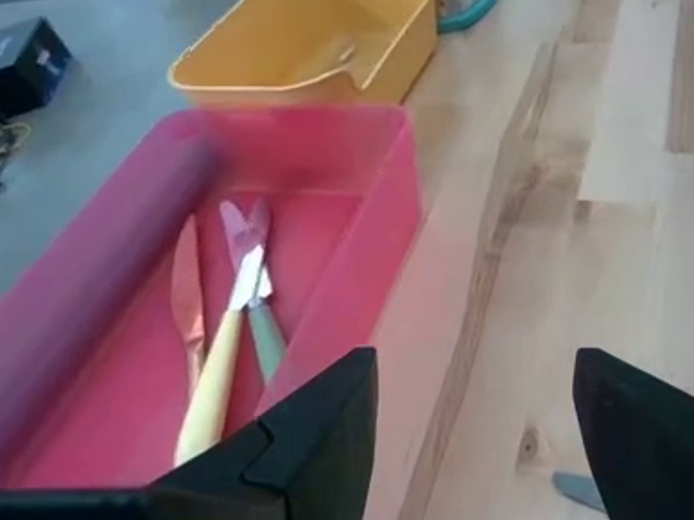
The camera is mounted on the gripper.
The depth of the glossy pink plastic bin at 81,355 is 370 mm.
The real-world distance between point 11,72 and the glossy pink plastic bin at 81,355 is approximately 2988 mm.
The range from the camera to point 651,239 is 292 mm.
